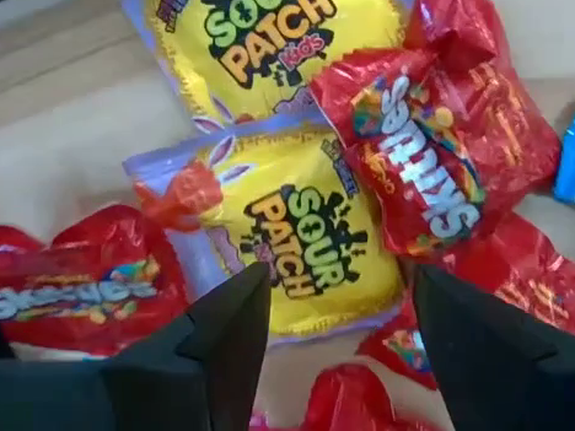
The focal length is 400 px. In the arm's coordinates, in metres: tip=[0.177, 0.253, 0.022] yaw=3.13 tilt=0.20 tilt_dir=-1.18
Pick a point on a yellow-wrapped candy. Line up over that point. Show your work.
Yellow-wrapped candy: pixel (261, 199)
Where the gripper would land: (347, 260)
Gap right in the image ≈ -0.027 m
Gap up in the image ≈ 0.020 m
Image right, in the arm's axes = (cos(yaw), sin(yaw)) = (cos(3.13), sin(3.13)) = (-1.000, 0.012)
Image up, in the arm's axes = (-sin(yaw), cos(yaw)) = (-0.012, -1.000)
Move = gap right × image right + gap up × image up = -0.027 × (-1.000, 0.012) + 0.020 × (-0.012, -1.000) = (0.027, -0.020) m
Goal = tip + move = (0.177, 0.253) + (0.027, -0.020) = (0.204, 0.233) m
Length of the move = √(0.027² + (-0.020)²) = 0.034 m
Already lined up (within 0.02 m)? 0.034 ≥ 0.02, so no
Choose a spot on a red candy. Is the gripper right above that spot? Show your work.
Red candy: pixel (449, 138)
Where the gripper would land: (347, 260)
Gap right in the image ≈ 0.030 m
Gap up in the image ≈ 0.039 m
Image right, in the arm's axes = (cos(yaw), sin(yaw)) = (cos(3.13), sin(3.13)) = (-1.000, 0.012)
Image up, in the arm's axes = (-sin(yaw), cos(yaw)) = (-0.012, -1.000)
Move = gap right × image right + gap up × image up = 0.030 × (-1.000, 0.012) + 0.039 × (-0.012, -1.000) = (-0.030, -0.039) m
Goal = tip + move = (0.177, 0.253) + (-0.030, -0.039) = (0.147, 0.214) m
Length of the move = √((-0.030)² + (-0.039)²) = 0.049 m
Lined up (within 0.02 m)? 0.049 ≥ 0.02, so no
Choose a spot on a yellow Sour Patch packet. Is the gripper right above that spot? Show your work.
Yellow Sour Patch packet: pixel (247, 39)
Where the gripper would land: (347, 260)
Gap right in the image ≈ -0.032 m
Gap up in the image ≈ 0.071 m
Image right, in the arm's axes = (cos(yaw), sin(yaw)) = (cos(3.13), sin(3.13)) = (-1.000, 0.012)
Image up, in the arm's axes = (-sin(yaw), cos(yaw)) = (-0.012, -1.000)
Move = gap right × image right + gap up × image up = -0.032 × (-1.000, 0.012) + 0.071 × (-0.012, -1.000) = (0.031, -0.071) m
Goal = tip + move = (0.177, 0.253) + (0.031, -0.071) = (0.208, 0.182) m
Length of the move = √(0.031² + (-0.071)²) = 0.077 m
Lined up (within 0.02 m)? 0.077 ≥ 0.02, so no
